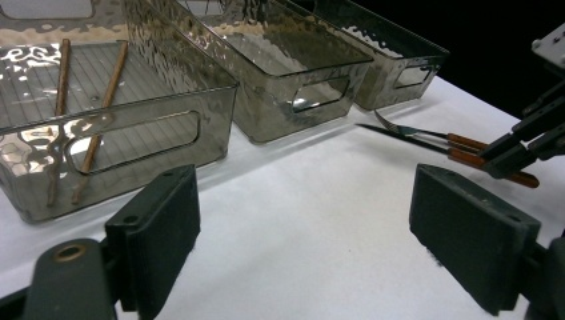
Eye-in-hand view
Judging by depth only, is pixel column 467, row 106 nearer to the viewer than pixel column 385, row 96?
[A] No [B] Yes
[A] No
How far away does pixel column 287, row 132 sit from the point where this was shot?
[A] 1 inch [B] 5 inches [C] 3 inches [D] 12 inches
[D] 12 inches
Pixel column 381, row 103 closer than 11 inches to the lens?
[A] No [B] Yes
[A] No
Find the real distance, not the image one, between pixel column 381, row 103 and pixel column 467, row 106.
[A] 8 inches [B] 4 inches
[A] 8 inches
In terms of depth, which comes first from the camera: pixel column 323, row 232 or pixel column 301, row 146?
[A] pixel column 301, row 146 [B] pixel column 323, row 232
[B] pixel column 323, row 232
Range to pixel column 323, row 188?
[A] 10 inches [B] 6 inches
[A] 10 inches
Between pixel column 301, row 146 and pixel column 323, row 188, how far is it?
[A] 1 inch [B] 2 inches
[B] 2 inches
